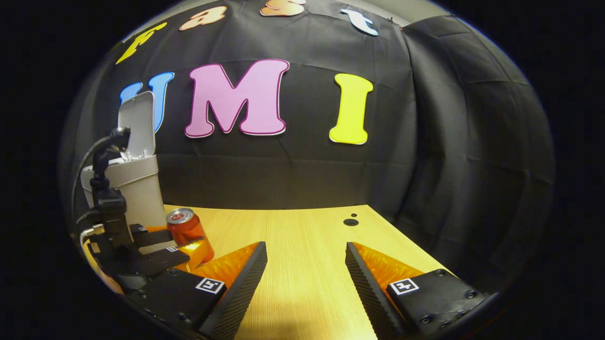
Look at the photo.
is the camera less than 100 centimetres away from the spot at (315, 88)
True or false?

True.

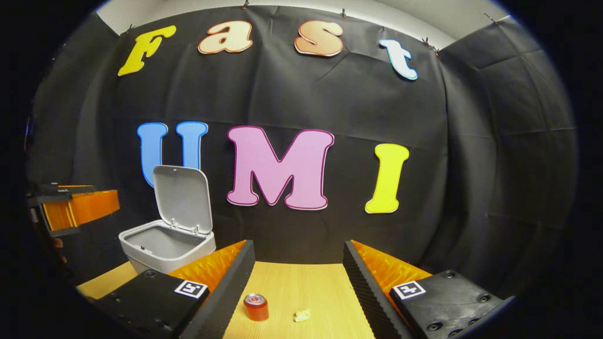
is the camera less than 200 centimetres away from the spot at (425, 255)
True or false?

True.

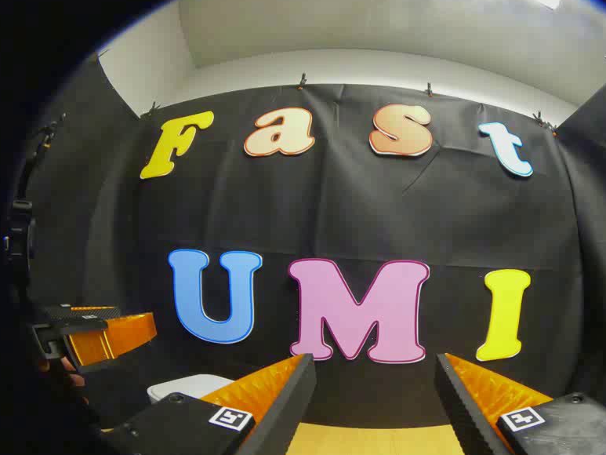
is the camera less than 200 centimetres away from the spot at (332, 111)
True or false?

True.

